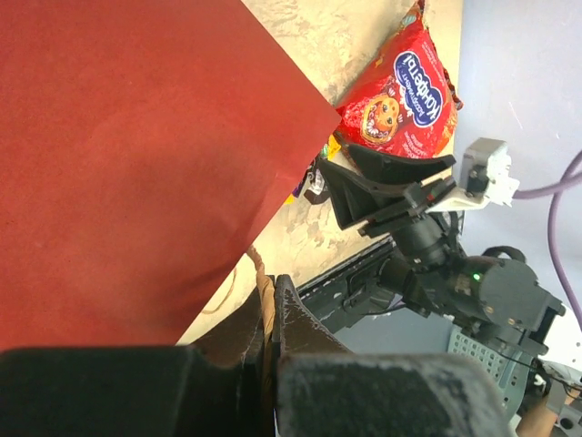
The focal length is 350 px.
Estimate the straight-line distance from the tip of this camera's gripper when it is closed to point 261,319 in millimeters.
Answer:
49

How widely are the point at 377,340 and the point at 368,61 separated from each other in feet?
1.80

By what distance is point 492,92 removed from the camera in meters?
0.69

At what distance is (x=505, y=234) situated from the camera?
78.3 centimetres

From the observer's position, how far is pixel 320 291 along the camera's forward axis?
59.2 centimetres

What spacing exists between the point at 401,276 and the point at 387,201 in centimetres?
33.8

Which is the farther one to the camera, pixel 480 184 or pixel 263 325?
pixel 480 184

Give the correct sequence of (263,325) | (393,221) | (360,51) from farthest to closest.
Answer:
(360,51)
(393,221)
(263,325)

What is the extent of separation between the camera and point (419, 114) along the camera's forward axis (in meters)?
0.53

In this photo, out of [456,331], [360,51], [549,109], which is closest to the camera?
[360,51]

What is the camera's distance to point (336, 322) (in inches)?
25.01

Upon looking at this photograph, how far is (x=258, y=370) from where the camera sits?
0.07m

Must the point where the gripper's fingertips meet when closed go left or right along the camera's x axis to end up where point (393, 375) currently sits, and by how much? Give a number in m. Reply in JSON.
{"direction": "right", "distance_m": 0.017}

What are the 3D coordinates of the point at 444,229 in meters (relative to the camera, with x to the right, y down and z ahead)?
(0.148, 0.008, 0.351)

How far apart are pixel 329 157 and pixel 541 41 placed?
0.45m

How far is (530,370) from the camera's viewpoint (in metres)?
0.93

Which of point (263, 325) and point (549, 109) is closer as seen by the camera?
point (263, 325)

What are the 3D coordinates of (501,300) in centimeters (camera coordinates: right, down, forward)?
(16.9, 6.5, 28.8)

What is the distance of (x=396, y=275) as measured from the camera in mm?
641

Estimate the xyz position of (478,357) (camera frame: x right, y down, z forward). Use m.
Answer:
(0.480, 0.355, 0.917)

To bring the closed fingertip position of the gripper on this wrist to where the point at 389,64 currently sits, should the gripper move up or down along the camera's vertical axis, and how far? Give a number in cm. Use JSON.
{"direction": "up", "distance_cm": 24.2}

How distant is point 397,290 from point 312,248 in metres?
0.20

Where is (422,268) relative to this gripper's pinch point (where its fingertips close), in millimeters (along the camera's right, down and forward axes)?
(138, 23, 212)

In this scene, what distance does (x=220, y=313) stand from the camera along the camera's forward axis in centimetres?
48.0

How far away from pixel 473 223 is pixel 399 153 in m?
0.41

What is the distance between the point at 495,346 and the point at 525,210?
0.49m

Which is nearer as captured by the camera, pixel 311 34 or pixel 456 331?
pixel 311 34
